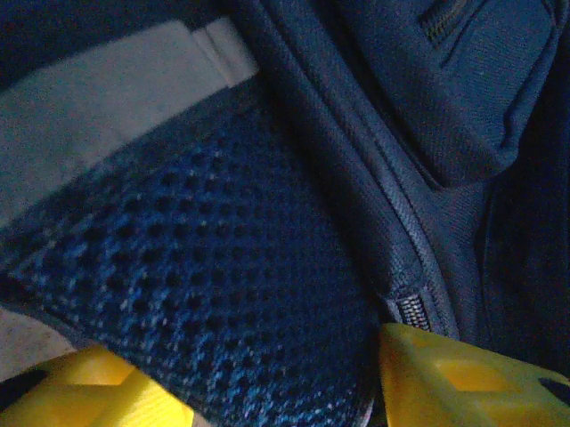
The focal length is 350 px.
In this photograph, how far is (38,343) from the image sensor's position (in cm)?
8.9

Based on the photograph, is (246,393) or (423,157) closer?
(246,393)

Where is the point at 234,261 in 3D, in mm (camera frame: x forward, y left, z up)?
(64, 9, -9)

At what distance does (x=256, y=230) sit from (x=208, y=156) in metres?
0.017

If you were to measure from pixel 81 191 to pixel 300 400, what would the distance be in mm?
56

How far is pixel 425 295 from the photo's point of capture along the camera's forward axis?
0.295 feet

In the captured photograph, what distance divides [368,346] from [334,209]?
0.115ft

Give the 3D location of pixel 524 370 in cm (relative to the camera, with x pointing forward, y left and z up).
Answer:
(6.5, -4.5, -3.0)

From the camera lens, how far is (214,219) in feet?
0.206

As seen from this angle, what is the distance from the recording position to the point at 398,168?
82mm

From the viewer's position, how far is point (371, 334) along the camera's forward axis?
0.087 m

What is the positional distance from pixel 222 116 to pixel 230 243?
0.024m

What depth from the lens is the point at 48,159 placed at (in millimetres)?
46

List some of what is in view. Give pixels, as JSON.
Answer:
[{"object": "navy mesh panel", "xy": [223, 294]}]

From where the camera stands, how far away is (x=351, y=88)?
0.252 ft

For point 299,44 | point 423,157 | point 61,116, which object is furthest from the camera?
point 423,157

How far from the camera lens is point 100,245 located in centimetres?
5.0

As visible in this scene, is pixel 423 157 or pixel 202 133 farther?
pixel 423 157
